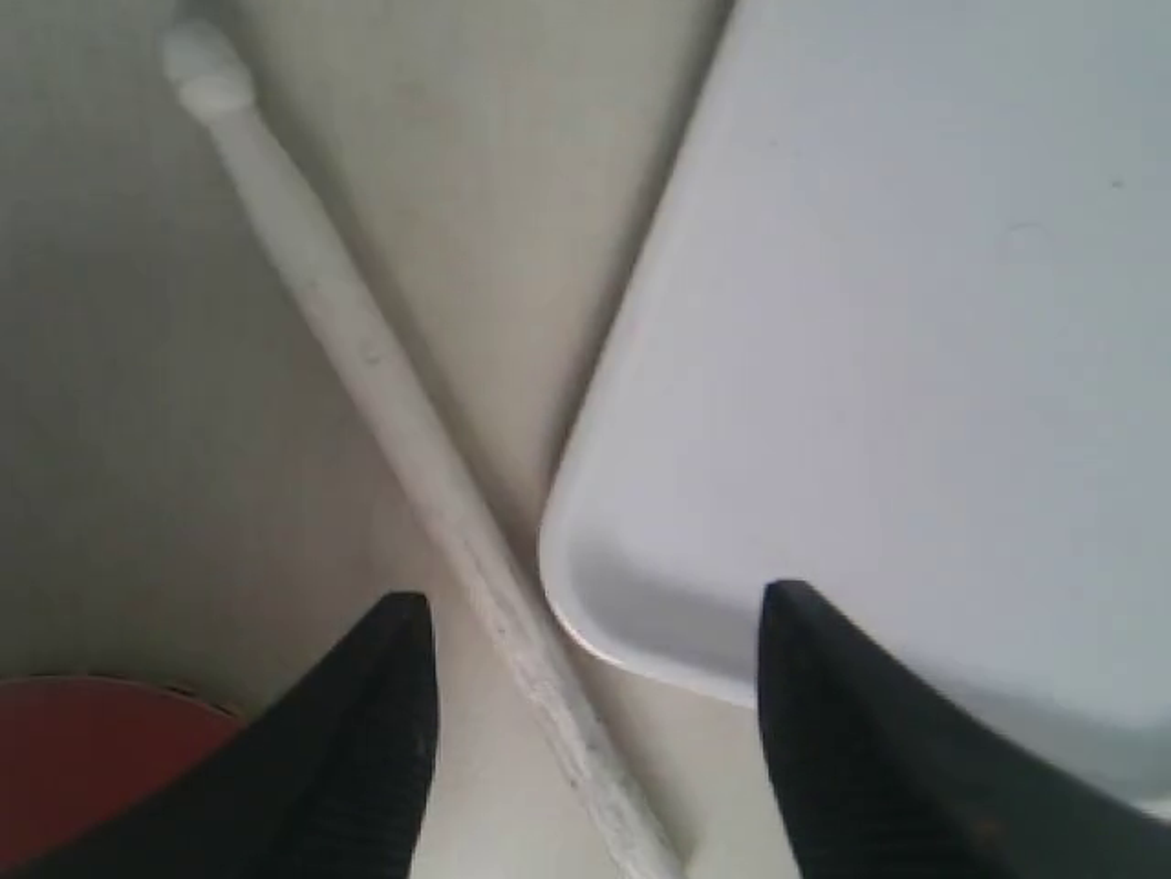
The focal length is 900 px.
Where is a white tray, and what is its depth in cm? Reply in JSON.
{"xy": [884, 379], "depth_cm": 21.0}
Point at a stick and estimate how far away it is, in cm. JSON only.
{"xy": [205, 68], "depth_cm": 16.6}
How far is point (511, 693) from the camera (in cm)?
21.2
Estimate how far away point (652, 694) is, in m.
0.215
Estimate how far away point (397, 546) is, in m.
0.202
